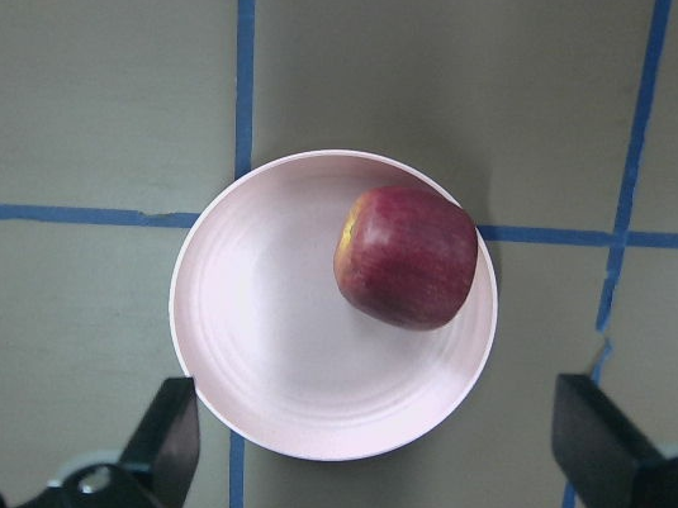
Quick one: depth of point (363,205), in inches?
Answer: 12.6 in.
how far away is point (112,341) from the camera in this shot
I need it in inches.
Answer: 15.2 in.
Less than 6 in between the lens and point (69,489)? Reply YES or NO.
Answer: YES.
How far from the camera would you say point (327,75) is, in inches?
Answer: 13.6 in.
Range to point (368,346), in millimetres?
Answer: 389 mm.
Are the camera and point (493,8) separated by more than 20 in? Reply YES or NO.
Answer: NO.
